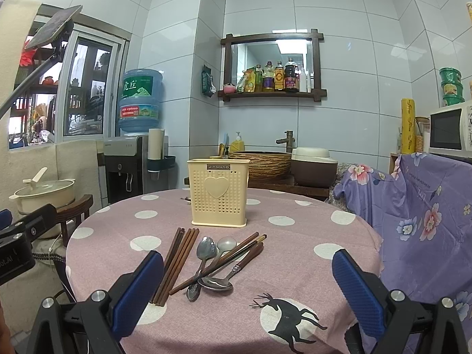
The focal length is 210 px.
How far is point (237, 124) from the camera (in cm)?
150.8
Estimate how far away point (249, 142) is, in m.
1.509
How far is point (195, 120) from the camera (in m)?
1.234
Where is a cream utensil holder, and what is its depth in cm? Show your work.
Position in the image: (218, 183)
Edges: (191, 192), (246, 193)
Apparent size = √((246 − 191)² + (193 − 192)²) = 55 px
Physical size ≈ 13.3 cm
Depth = focal length × physical size / apparent size = 210 × 13.3 / 55 = 50.8 cm
